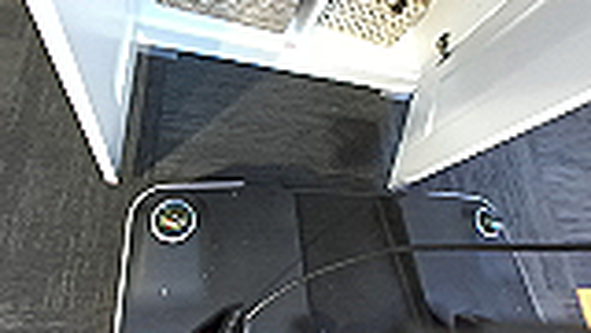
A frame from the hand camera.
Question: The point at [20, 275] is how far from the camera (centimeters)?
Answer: The point at [20, 275] sits about 54.5 cm away.

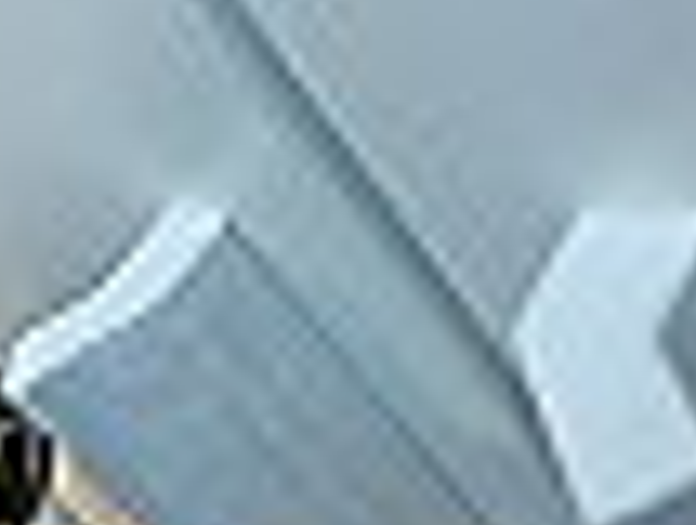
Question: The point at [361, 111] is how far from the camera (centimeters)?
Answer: The point at [361, 111] sits about 10.7 cm away.

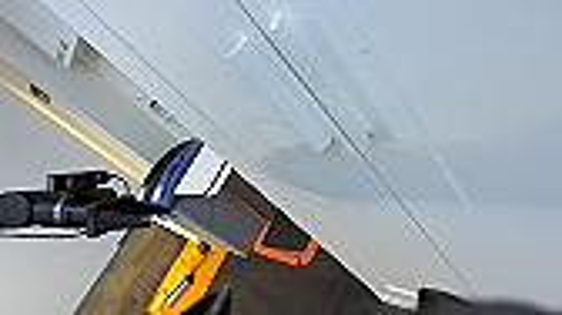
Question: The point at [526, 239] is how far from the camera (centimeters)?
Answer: The point at [526, 239] sits about 44.8 cm away.

